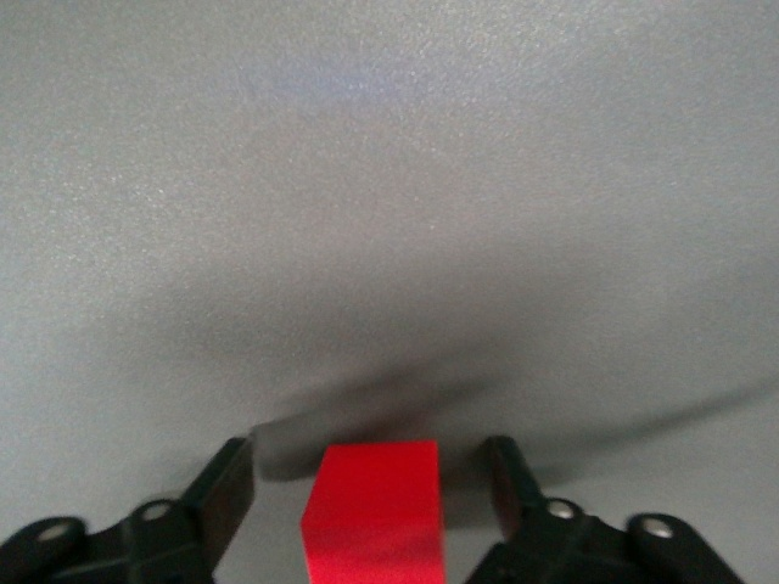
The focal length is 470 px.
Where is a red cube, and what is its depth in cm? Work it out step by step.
Position in the image: (371, 526)
Edges: (303, 515), (440, 512)
Apparent size = sqrt((440 - 303)^2 + (515 - 512)^2) = 137 px
True size: about 3.3 cm
Depth = focal length * true size / apparent size = 470 * 3.3 / 137 = 11.3 cm
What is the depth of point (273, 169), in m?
0.129
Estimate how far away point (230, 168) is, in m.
0.130
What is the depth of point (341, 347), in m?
0.140
